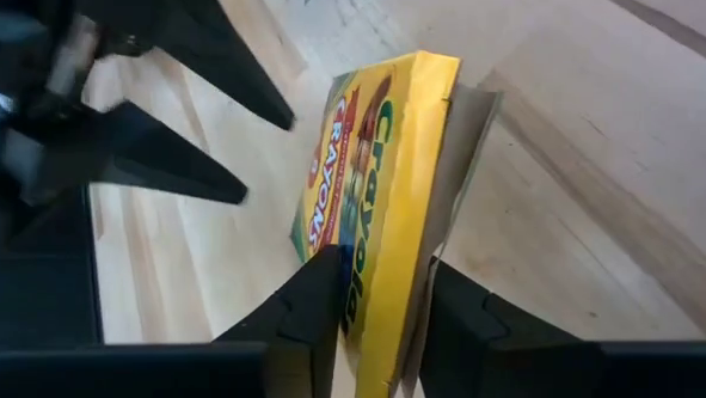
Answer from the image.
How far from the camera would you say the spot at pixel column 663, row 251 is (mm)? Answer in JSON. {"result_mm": 96}
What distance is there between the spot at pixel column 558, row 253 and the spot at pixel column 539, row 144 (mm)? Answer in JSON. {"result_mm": 33}
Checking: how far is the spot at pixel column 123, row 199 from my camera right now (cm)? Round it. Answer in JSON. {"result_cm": 33}
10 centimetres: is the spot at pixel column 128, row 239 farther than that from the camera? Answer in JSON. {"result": true}
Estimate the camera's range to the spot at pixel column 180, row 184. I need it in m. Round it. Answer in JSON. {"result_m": 0.16}
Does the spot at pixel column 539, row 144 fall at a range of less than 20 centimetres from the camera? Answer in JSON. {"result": true}
